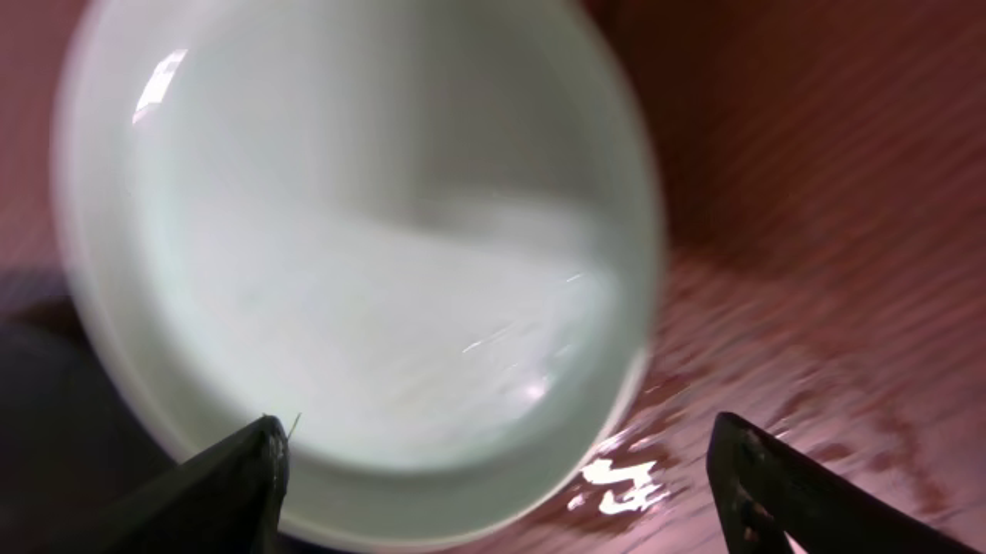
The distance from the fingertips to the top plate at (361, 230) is 8.8 centimetres.
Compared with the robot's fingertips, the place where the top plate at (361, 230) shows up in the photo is higher.
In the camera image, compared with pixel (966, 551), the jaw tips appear higher.
